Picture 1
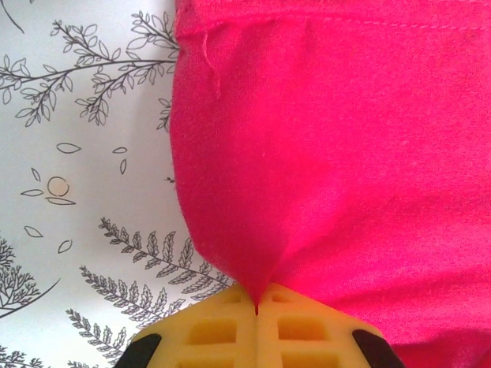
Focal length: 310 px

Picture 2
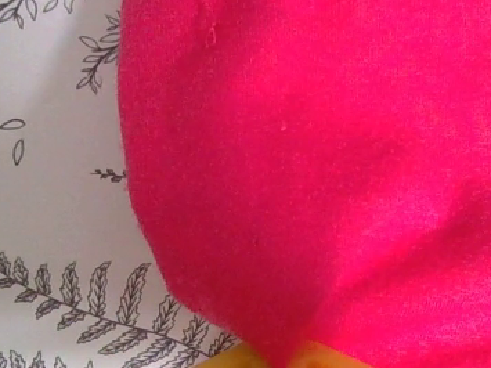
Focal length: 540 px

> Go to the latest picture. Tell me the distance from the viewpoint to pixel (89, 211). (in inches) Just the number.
4.4
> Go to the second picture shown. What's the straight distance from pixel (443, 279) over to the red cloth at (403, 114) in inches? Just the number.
1.3
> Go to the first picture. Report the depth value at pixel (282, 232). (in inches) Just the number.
4.1
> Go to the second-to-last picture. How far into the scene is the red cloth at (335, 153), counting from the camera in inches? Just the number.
4.2
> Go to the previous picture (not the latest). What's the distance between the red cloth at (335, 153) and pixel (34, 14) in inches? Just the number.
4.3
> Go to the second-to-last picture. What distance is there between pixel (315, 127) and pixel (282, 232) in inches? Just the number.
1.5
